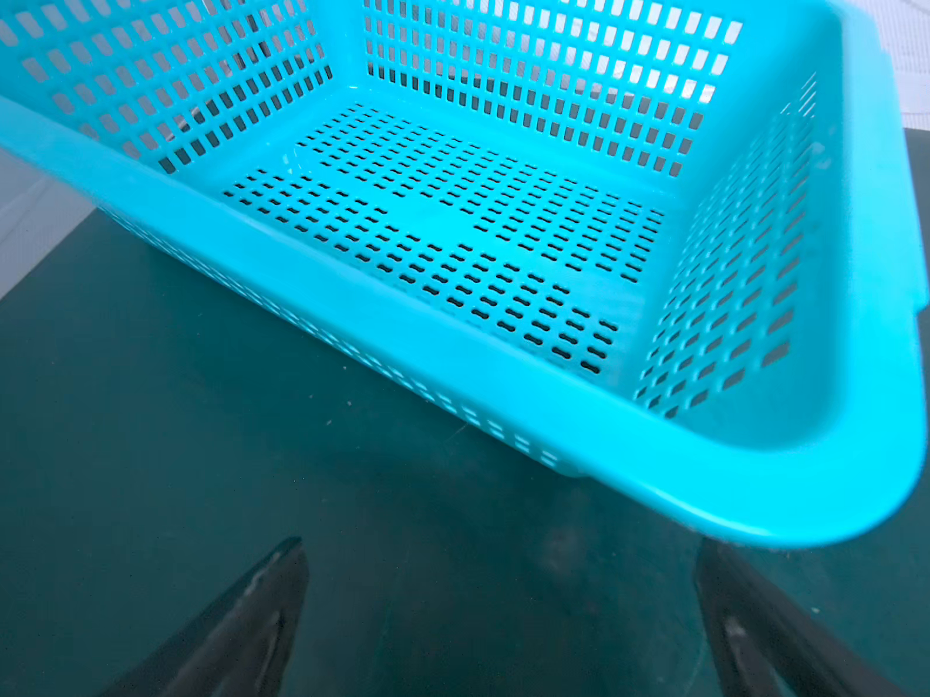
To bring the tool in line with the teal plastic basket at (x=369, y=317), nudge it left.
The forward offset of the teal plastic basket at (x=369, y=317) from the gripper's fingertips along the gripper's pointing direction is 13 mm.
